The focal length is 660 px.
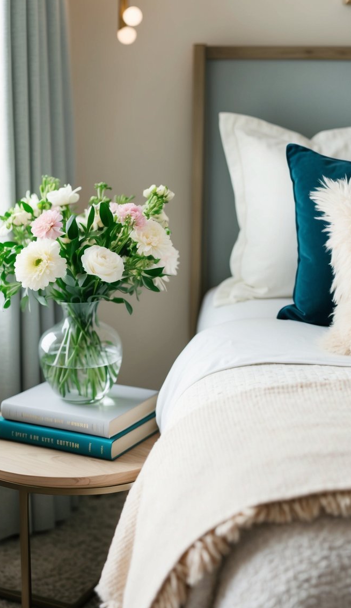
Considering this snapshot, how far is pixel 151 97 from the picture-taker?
2219mm

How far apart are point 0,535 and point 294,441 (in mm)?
1241

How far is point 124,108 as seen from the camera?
2.24 metres

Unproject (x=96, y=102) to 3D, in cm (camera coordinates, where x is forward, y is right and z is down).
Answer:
(224, -27, -70)

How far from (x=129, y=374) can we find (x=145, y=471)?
1285 millimetres

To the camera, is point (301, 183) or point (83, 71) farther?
point (83, 71)

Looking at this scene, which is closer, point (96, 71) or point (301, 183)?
point (301, 183)

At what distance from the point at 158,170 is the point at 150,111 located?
0.20 metres

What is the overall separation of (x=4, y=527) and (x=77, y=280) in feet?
2.91

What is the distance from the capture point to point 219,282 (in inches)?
89.1

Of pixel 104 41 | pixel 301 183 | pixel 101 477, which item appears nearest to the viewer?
pixel 101 477

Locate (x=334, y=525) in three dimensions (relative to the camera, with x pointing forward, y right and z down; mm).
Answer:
(846, 202, 281)

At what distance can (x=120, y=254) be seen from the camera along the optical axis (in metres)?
1.44

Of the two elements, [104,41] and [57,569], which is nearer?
[57,569]

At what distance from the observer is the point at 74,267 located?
139 cm

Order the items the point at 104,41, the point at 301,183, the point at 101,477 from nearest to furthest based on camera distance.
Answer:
1. the point at 101,477
2. the point at 301,183
3. the point at 104,41

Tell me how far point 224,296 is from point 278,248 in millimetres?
237

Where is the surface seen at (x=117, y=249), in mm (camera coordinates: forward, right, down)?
(1410, -125, -118)

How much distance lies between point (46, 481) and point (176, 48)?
150 cm

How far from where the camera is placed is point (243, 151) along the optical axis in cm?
195

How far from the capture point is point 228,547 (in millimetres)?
849

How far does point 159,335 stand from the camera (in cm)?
238

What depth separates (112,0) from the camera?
2.17 meters
